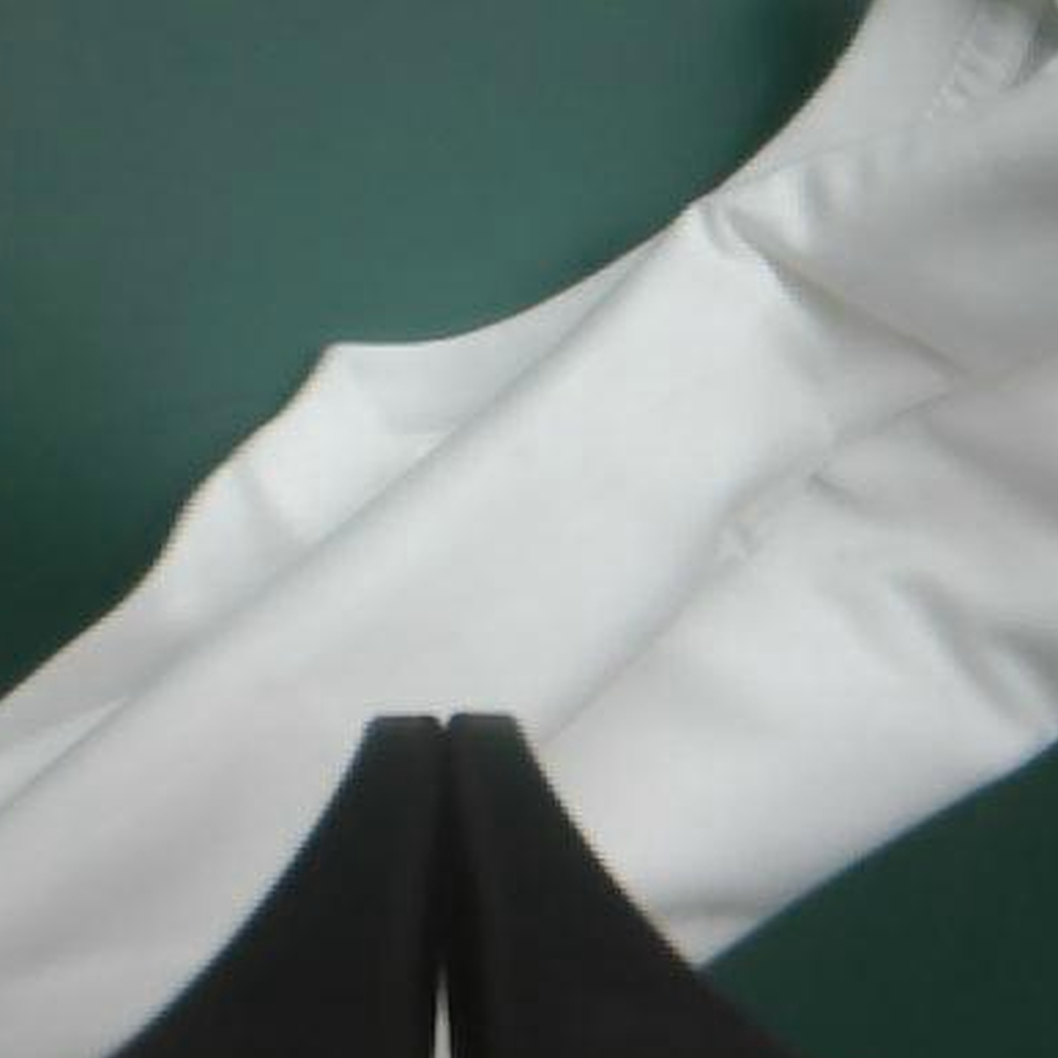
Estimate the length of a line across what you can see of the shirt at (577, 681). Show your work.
Actual size ≈ 12.5 cm
Endpoints: (323, 360), (765, 920)
Size in the image = √((765 - 323)² + (920 - 360)²) = 713 px
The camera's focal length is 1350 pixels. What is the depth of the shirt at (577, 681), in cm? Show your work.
Distance from the camera = focal length · actual size / size in the image = 1350 · 12.5 / 713 = 23.7 cm
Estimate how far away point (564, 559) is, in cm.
23.2
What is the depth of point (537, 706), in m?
0.229
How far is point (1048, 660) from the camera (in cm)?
25.0
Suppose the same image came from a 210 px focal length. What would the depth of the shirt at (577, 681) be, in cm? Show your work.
Distance from the camera = focal length · actual size / size in the image = 210 · 12.5 / 713 = 3.7 cm
